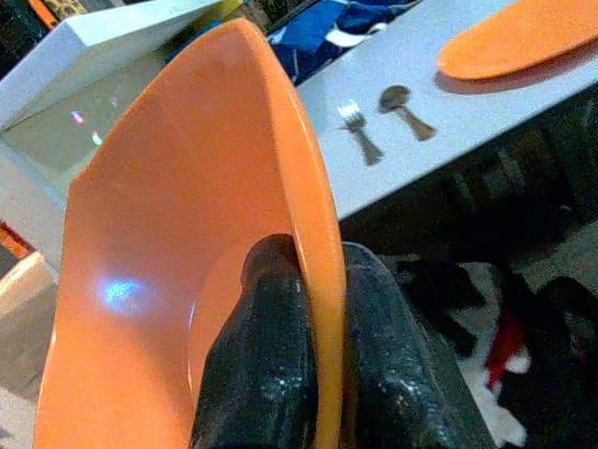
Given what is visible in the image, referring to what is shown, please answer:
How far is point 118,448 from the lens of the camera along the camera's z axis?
179 millimetres

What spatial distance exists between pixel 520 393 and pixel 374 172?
0.495 metres

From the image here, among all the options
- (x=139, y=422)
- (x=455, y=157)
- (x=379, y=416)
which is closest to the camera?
(x=379, y=416)

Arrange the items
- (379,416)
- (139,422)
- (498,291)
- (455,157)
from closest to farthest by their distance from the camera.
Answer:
(379,416) < (139,422) < (455,157) < (498,291)

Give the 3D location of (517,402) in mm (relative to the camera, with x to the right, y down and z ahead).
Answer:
(329, 269, 679)

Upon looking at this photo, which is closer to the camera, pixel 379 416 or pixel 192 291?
pixel 379 416

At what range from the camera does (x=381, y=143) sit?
0.443m

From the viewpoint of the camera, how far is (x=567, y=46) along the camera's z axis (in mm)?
352

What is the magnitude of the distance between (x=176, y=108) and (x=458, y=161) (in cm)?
25.2

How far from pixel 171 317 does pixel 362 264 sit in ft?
0.476

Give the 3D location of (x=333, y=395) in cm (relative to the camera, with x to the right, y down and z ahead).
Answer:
(0.5, 2.5, 6.5)

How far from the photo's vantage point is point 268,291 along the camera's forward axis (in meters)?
0.067

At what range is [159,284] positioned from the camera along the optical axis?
7.85 inches

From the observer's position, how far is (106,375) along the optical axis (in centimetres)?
19.5

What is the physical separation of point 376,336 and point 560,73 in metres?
0.366

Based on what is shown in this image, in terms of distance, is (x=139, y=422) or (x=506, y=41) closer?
(x=139, y=422)

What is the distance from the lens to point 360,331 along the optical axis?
6.3 cm

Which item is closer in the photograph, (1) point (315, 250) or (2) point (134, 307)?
(1) point (315, 250)

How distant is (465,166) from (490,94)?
0.292 ft

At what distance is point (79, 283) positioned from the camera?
0.672 ft

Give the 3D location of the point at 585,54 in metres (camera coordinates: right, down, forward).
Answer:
(0.216, -0.129, 0.345)

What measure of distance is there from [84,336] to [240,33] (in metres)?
0.158

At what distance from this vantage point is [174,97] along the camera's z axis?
0.485ft
